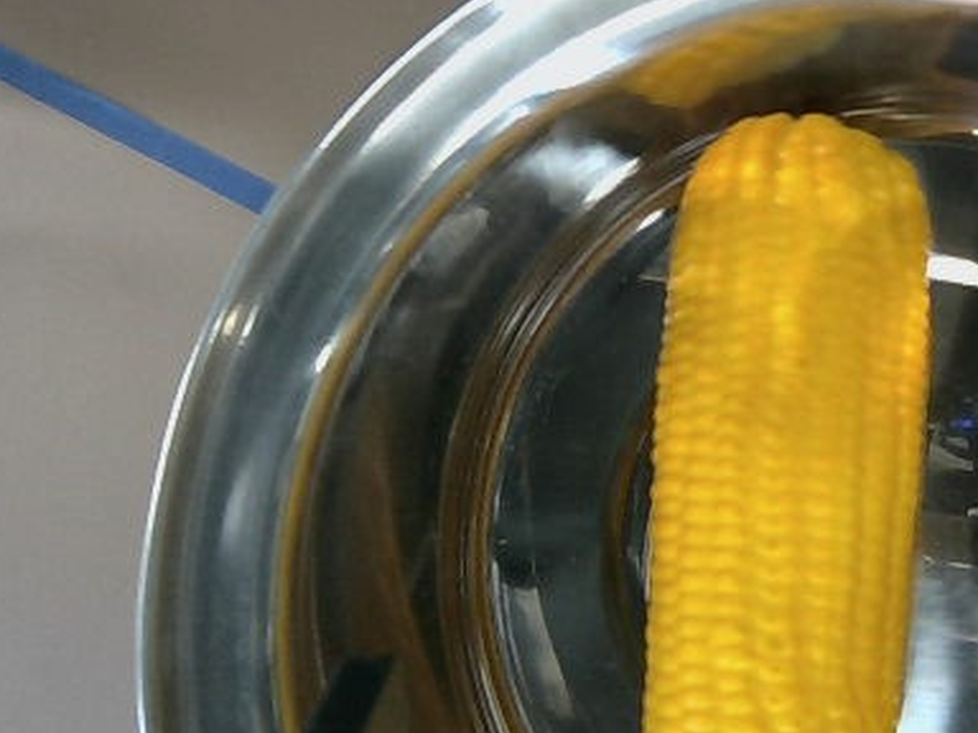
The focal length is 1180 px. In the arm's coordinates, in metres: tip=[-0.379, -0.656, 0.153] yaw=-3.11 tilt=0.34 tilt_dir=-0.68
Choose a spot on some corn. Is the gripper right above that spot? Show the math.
Corn: at (795, 339)
Spot straight below the gripper: (810, 606)
Error right in the picture ≈ 0.000 m
Error up in the picture ≈ 0.048 m
Picture right, in the arm's axes = (cos(yaw), sin(yaw)) = (cos(-3.11), sin(-3.11)) = (-1.000, -0.032)
Picture up, in the arm's axes = (-sin(yaw), cos(yaw)) = (0.032, -1.000)
Move = error right * picture right + error up * picture up = 0.000 * (-1.000, -0.032) + 0.048 * (0.032, -1.000) = (0.002, -0.048) m
Target = tip + move = (-0.379, -0.656) + (0.002, -0.048) = (-0.377, -0.704) m
Length of the move = sqrt(0.002^2 + (-0.048)^2) = 0.048 m
Lined up (within 0.02 m)? 0.048 >= 0.02, so no
